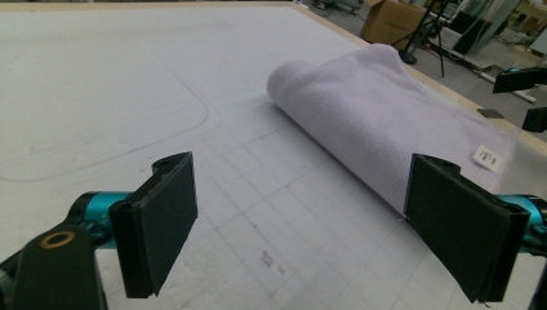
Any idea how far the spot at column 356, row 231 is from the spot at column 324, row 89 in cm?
11.3 centimeters
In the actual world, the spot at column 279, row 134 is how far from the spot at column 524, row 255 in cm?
21.0 centimeters
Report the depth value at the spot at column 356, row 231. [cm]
18.6 centimeters
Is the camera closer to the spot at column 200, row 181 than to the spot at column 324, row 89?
yep
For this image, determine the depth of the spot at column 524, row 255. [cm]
21.2 centimeters
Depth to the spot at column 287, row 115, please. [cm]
26.4 centimeters
